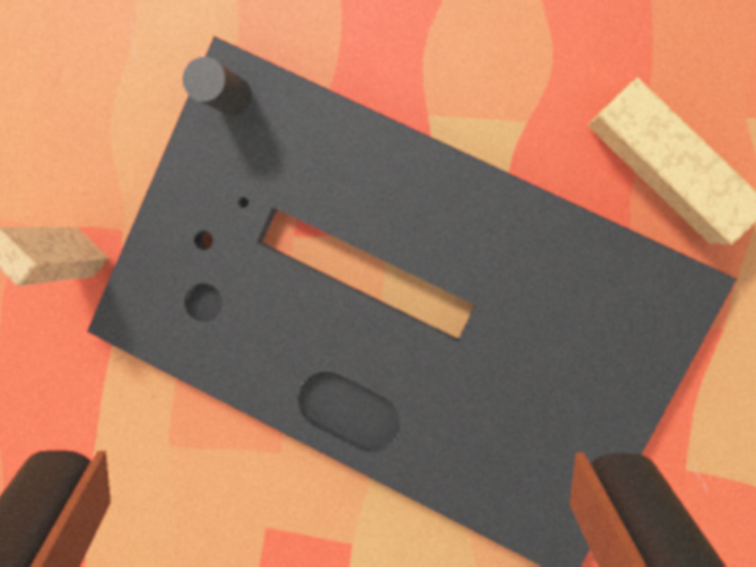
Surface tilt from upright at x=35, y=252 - 1°
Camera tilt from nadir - 7°
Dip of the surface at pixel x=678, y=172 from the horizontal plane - 0°
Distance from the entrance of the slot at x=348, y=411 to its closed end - 0.2 in
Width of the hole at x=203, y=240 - 0.3 in
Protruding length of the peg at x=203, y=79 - 1.4 in
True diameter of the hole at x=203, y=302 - 0.6 in
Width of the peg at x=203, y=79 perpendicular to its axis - 0.6 in
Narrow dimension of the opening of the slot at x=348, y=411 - 0.9 in
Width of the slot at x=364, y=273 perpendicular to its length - 0.6 in
